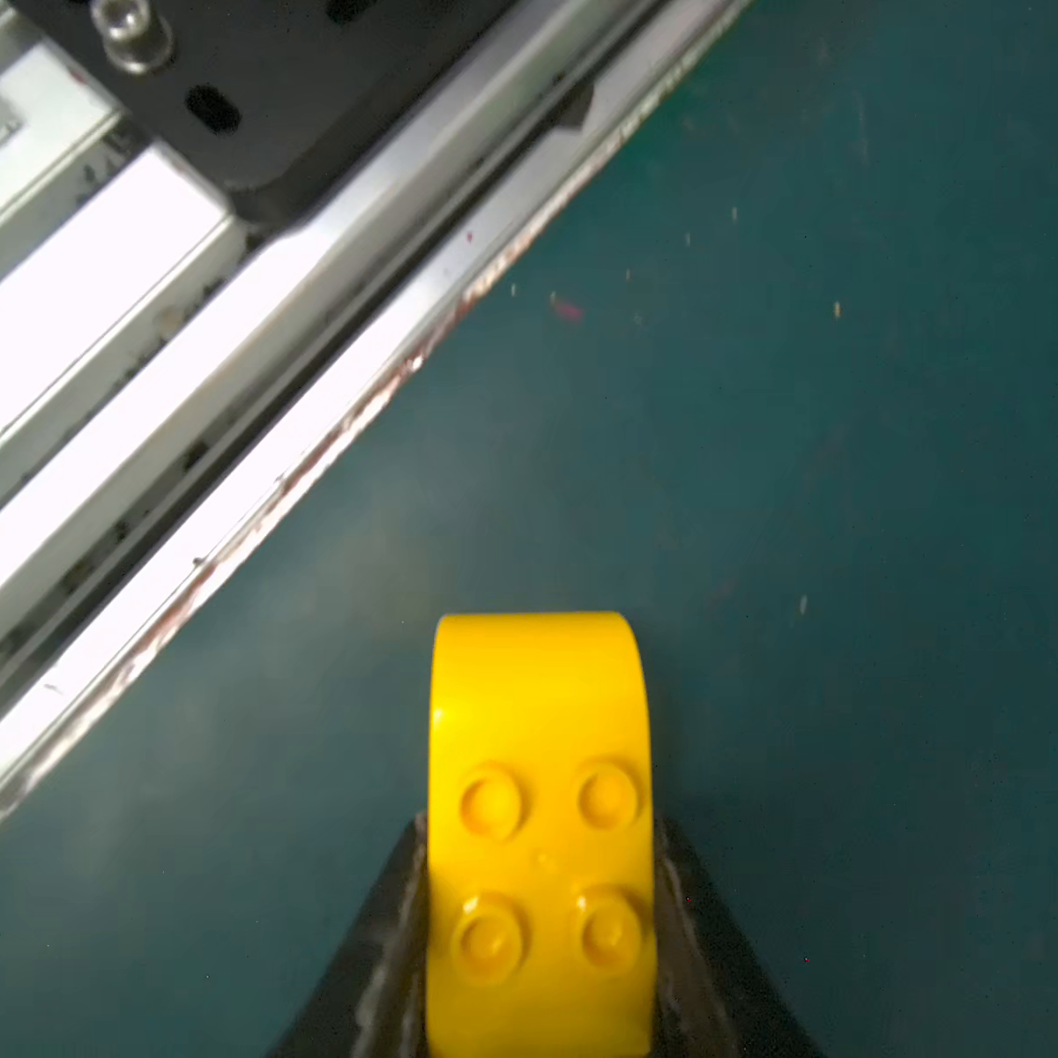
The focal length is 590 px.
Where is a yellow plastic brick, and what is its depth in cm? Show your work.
Pixel: (540, 957)
Opposite edges: (428, 835), (651, 835)
Apparent span = 651 - 428 = 223 px
True span: about 3.0 cm
Distance = focal length * true span / apparent span = 590 * 3.0 / 223 = 7.9 cm
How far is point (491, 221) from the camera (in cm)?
12.1
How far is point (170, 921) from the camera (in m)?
0.10
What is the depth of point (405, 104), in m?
0.12
